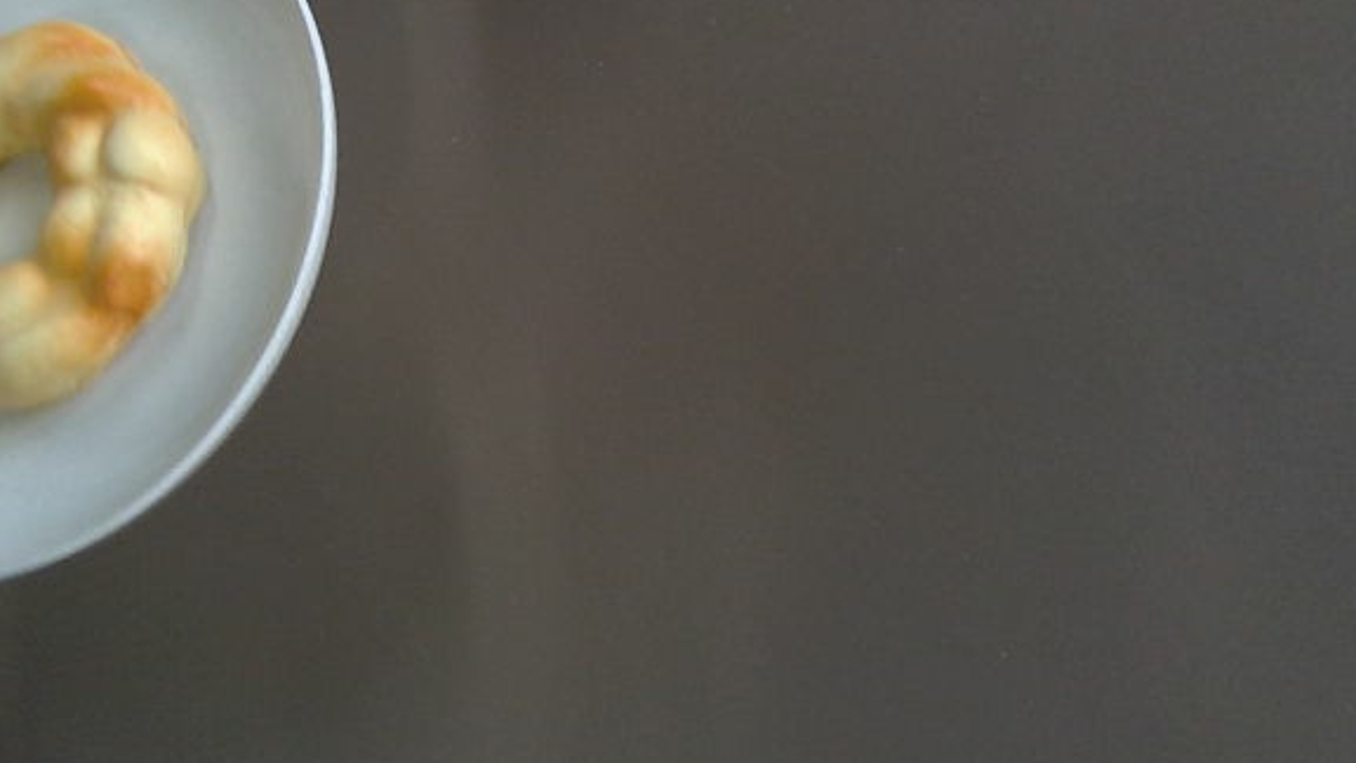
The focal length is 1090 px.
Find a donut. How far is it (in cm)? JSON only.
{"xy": [15, 335], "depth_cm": 25.5}
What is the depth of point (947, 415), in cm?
33.9
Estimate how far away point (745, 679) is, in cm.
35.7
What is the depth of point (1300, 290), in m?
0.306
